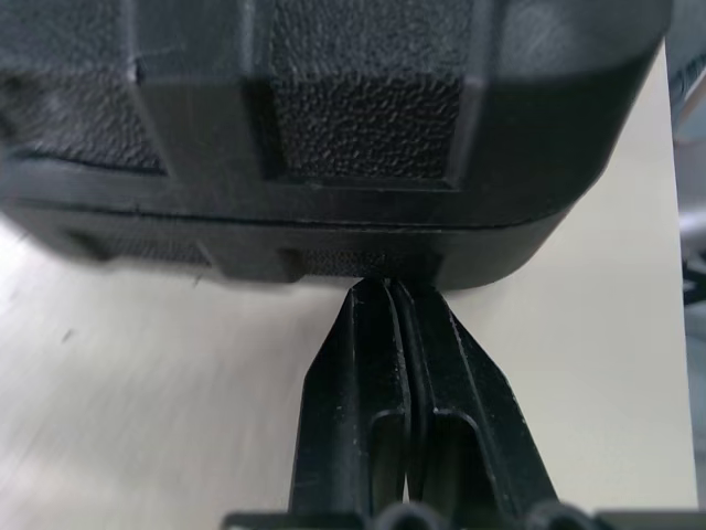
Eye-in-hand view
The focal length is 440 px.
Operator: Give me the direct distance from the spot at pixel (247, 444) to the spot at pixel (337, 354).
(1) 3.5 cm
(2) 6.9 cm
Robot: (1) 3.5 cm
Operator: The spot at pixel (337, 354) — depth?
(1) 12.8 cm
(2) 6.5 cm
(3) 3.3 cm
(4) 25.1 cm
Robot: (2) 6.5 cm
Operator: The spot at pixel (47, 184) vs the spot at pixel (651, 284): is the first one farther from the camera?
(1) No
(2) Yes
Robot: (1) No
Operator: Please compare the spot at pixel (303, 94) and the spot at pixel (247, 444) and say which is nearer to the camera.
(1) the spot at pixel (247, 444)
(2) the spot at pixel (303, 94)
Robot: (2) the spot at pixel (303, 94)
